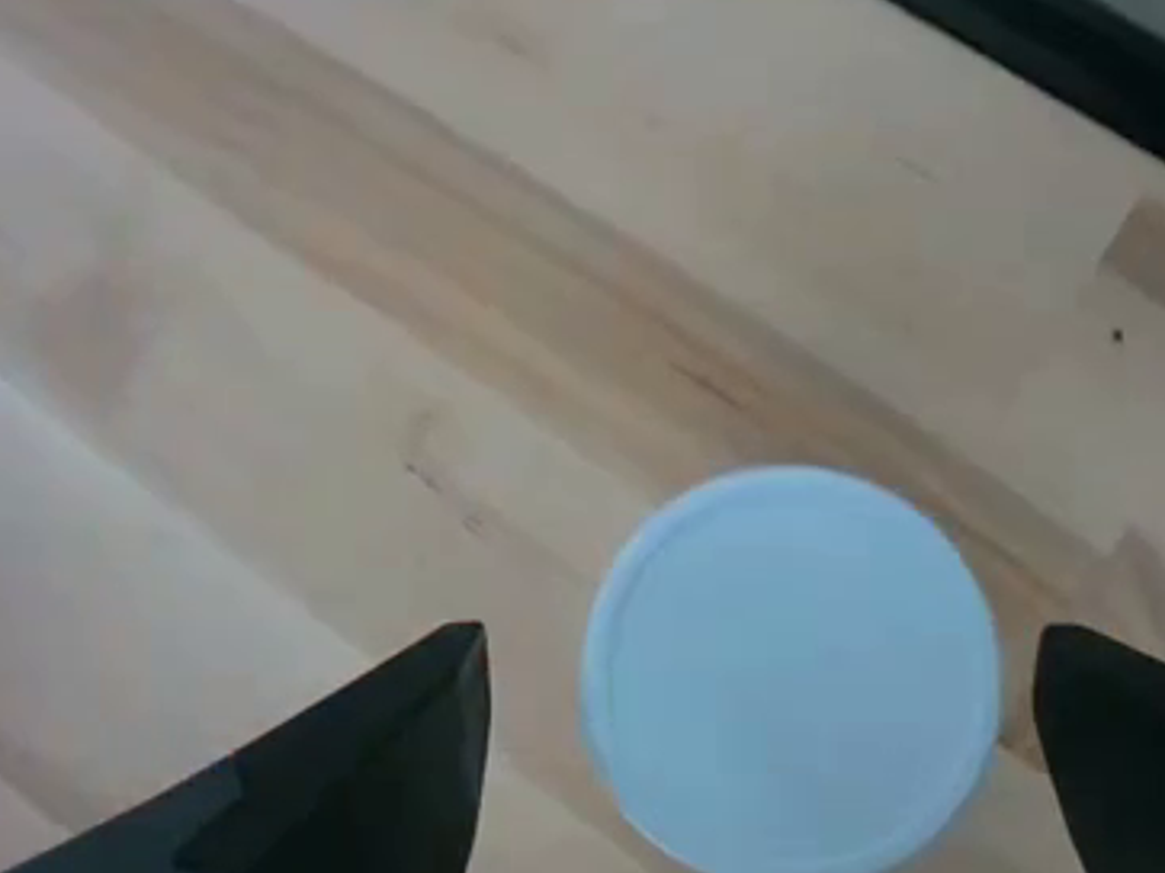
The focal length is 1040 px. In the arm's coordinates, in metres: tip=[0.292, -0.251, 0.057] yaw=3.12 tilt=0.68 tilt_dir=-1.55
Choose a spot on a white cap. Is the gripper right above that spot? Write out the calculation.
White cap: at (787, 682)
Where the gripper would land: (769, 669)
Gap right in the picture ≈ 0.001 m
Gap up in the picture ≈ -0.005 m
Picture right, in the arm's axes = (cos(yaw), sin(yaw)) = (cos(3.12), sin(3.12)) = (-1.000, 0.022)
Picture up, in the arm's axes = (-sin(yaw), cos(yaw)) = (-0.022, -1.000)
Move = gap right · picture right + gap up · picture up = 0.001 · (-1.000, 0.022) + (-0.005) · (-0.022, -1.000) = (-0.001, 0.005) m
Goal = tip + move = (0.292, -0.251) + (-0.001, 0.005) = (0.291, -0.246) m
Distance to move = √((-0.001)² + 0.005²) = 0.005 m
Lined up (within 0.02 m)? 0.005 < 0.02, so yes
